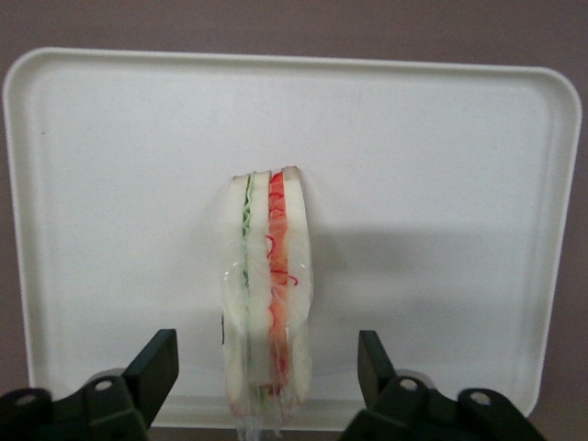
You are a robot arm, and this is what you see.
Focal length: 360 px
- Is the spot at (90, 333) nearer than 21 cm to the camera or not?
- Nope
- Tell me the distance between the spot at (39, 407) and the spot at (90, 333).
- Just about 18.7 cm.
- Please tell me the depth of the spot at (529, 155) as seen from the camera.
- I'd estimate 24.5 cm.
